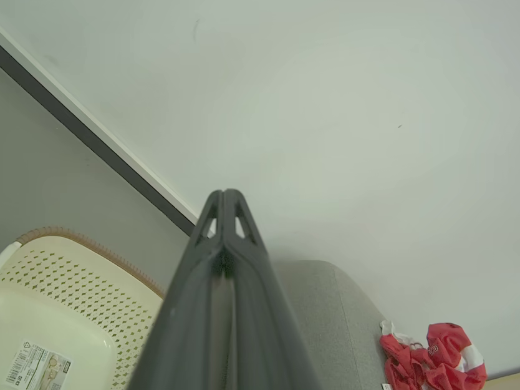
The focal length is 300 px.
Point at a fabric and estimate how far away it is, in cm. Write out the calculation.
Position in the image: (436, 373)
Endpoints: (386, 361), (483, 361)
Span in pixels = 483 − 386 = 97 px
Real span ≈ 16.5 cm
Depth = focal length × real span / span in pixels = 300 × 16.5 / 97 = 51.0 cm
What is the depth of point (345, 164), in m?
0.672
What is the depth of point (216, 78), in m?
0.571
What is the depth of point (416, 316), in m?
1.025
